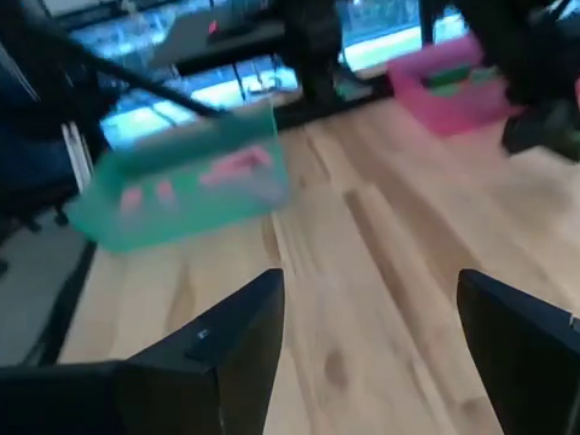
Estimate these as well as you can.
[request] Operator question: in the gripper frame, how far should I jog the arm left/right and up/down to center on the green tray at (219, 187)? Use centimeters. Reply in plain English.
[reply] The sideways and vertical offset from the gripper's axis to the green tray at (219, 187) is 15.6 cm left and 7.1 cm down.
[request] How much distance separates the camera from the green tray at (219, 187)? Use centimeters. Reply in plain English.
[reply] The range from the camera to the green tray at (219, 187) is 45.5 cm.
